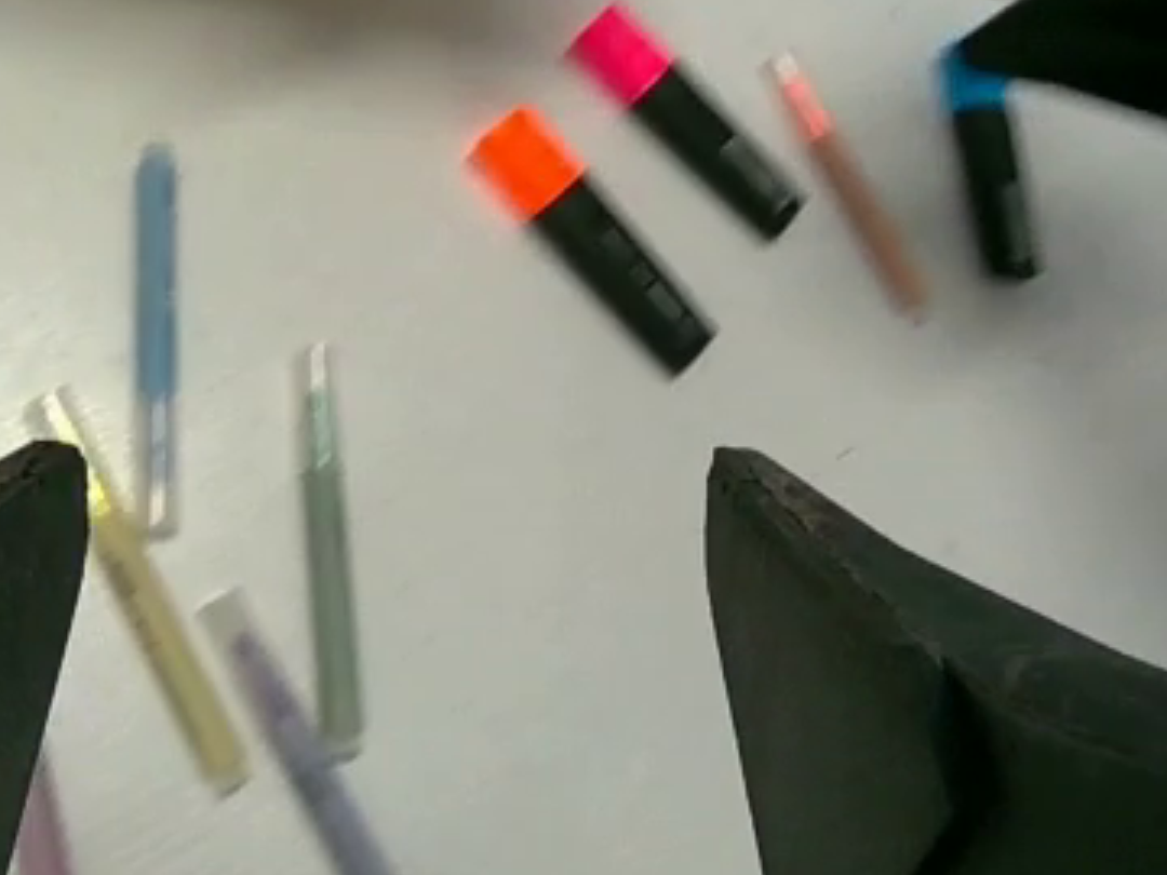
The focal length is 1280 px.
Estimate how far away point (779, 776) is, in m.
0.115
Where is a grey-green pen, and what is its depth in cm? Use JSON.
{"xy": [341, 721], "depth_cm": 35.6}
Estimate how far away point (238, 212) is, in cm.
40.3
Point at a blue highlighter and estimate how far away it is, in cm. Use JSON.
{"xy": [996, 189], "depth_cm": 51.6}
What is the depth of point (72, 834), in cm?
32.7
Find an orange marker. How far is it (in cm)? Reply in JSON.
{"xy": [844, 179], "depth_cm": 49.6}
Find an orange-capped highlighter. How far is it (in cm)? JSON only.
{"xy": [520, 157], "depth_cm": 43.4}
